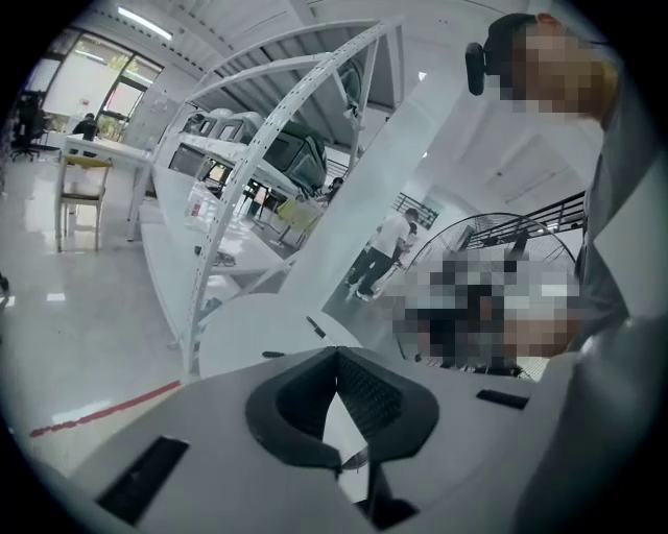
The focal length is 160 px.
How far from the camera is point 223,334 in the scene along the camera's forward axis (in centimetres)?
28.0

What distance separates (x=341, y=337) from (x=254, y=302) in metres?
0.318

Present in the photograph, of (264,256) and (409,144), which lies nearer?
(409,144)

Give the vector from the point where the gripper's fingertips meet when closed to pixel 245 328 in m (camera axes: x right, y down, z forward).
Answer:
(-0.213, 0.088, 0.222)

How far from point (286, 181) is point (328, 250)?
359mm

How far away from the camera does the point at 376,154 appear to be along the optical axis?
660mm

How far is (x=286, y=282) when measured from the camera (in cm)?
83.2

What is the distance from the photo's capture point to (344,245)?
72.9 centimetres

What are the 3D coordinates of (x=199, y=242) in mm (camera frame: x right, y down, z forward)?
(-564, -109, 550)

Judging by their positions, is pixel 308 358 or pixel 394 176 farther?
pixel 394 176

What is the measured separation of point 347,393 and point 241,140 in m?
0.911

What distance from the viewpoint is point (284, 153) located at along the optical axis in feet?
1.683

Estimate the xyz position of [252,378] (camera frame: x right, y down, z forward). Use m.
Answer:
(-0.039, 0.053, 0.062)

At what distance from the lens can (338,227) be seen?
2.410 ft

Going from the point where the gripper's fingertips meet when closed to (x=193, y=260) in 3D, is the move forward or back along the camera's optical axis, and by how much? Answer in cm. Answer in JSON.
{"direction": "forward", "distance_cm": 35.5}

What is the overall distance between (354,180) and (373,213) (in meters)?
0.189

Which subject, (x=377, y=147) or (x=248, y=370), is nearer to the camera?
(x=248, y=370)

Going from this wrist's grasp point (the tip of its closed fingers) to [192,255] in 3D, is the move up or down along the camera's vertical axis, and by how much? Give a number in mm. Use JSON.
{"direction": "up", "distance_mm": 102}

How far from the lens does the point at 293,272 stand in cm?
81.6

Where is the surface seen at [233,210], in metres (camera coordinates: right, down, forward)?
(-0.281, -0.164, 0.389)

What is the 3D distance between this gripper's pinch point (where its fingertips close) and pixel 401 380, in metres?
0.053

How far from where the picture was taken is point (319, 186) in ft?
2.434

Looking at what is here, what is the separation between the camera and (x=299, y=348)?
0.376m

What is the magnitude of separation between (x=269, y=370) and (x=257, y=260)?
808mm

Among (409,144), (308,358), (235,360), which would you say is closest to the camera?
(308,358)

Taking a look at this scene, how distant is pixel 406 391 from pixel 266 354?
0.331m

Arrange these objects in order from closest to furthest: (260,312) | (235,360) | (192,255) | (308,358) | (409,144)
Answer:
(308,358), (235,360), (260,312), (192,255), (409,144)
